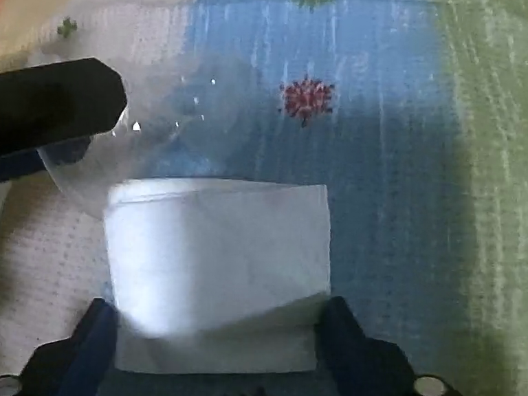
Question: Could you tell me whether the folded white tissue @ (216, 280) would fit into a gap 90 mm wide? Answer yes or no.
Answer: Yes

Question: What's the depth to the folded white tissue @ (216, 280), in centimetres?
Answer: 11.4 cm

